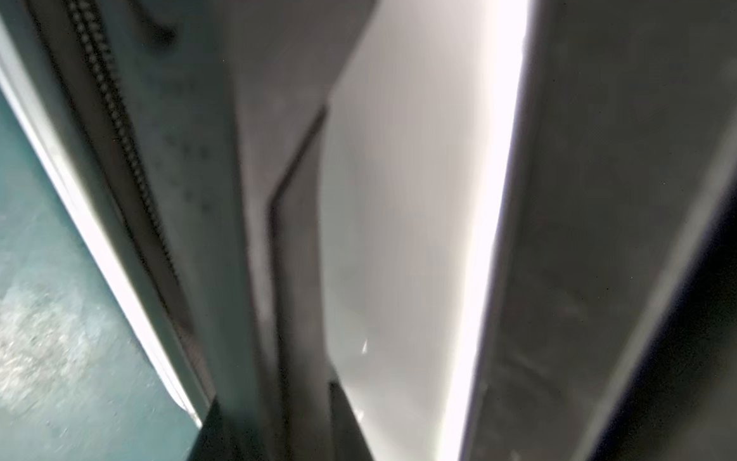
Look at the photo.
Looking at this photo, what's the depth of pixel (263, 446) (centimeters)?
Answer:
Looks like 7.6 centimetres.
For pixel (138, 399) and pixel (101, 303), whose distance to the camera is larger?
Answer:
Pixel (138, 399), I'd say.
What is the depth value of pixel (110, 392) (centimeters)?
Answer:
Close to 21.5 centimetres.
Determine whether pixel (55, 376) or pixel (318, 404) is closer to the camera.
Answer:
Pixel (318, 404) is closer.
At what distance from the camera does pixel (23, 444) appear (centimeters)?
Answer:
18.1 centimetres or so.
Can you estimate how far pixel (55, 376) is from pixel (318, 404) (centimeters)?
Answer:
I get 17.9 centimetres.
